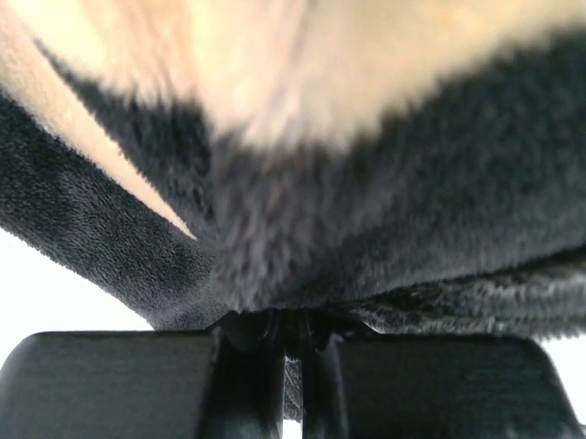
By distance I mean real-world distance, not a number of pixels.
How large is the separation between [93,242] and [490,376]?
5.42 inches

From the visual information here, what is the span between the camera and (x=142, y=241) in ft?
0.46

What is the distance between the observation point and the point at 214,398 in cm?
3.7

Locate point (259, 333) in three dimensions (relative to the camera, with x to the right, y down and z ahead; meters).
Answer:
(-0.007, 0.023, 0.076)

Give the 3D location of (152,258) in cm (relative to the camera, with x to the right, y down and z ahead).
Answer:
(-5.6, 1.3, 14.2)

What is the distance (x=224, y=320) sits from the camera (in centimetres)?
8.6

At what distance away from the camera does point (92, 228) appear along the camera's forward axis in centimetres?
13.2

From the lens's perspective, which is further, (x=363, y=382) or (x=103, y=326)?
(x=103, y=326)

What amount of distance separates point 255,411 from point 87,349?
0.04m

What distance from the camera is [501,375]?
0.03 m

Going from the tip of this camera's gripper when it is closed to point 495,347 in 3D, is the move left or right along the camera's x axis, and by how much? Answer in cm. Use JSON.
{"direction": "right", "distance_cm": 2.0}

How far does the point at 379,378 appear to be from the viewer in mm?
31

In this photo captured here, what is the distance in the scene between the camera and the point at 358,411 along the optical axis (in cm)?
3.0

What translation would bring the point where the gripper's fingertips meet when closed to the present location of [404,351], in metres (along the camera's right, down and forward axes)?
(0.012, -0.006, -0.117)

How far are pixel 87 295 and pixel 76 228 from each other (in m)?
0.07

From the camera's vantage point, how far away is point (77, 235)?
13.0 centimetres

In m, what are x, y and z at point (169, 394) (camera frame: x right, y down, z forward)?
(-0.011, 0.014, 0.030)

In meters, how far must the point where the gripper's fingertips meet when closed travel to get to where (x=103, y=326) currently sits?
0.13

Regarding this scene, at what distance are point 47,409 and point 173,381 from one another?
1.0cm

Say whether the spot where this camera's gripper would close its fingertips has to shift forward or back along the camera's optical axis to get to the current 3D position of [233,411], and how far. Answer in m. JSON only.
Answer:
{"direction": "back", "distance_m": 0.101}

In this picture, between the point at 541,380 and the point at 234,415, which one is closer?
the point at 541,380

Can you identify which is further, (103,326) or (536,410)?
(103,326)

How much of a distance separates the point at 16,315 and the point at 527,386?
21.4cm

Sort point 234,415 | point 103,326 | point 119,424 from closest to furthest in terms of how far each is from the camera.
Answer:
point 119,424 → point 234,415 → point 103,326

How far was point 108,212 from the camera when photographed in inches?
5.26

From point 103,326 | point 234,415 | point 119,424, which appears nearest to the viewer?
point 119,424
